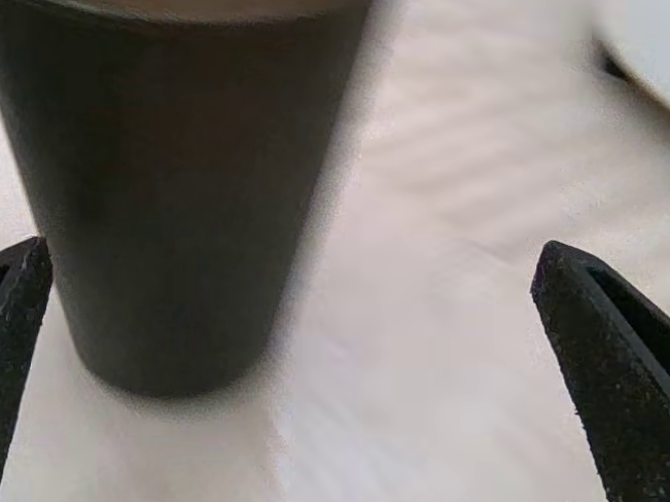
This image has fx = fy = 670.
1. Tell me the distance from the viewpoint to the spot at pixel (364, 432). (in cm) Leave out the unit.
17.9
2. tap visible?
no
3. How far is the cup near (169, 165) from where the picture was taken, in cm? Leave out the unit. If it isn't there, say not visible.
11.5
